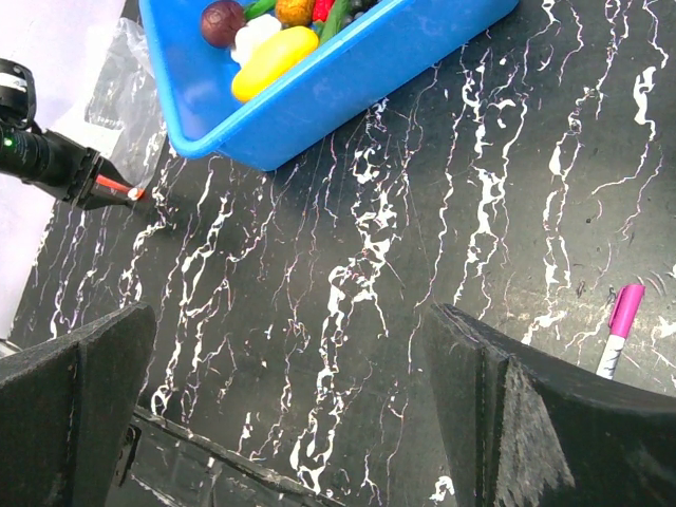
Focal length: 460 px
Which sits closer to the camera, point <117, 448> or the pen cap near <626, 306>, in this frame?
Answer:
It looks like point <117, 448> is nearer.
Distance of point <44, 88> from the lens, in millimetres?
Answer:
Roughly 749 millimetres.
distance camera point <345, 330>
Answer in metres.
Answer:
0.455 metres from the camera.
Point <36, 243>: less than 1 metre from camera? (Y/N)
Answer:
Y
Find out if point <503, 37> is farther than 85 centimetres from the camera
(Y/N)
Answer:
N
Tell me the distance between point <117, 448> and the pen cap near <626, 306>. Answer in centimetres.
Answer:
It's about 35.9 centimetres.
